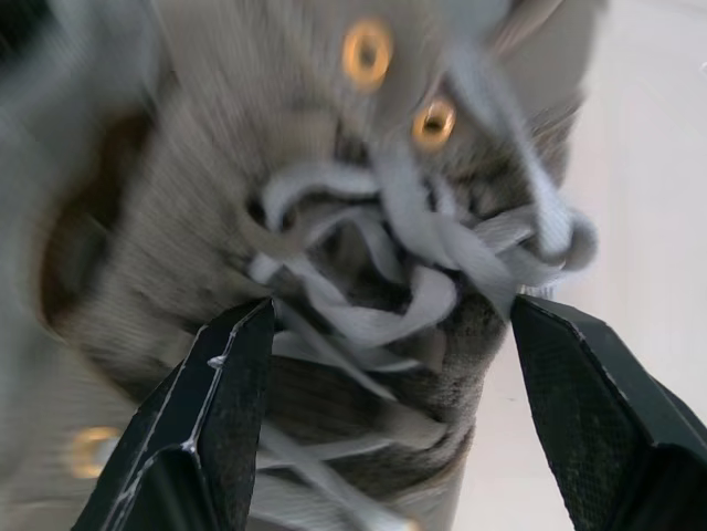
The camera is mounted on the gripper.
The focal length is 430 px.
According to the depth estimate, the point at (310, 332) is 0.10 m from the camera.
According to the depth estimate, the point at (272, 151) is 0.08 m from the camera.
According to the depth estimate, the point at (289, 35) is 0.08 m from the camera.
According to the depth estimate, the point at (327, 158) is 0.08 m from the camera.
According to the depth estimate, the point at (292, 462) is 0.10 m from the camera.
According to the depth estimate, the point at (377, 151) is 0.08 m from the camera.
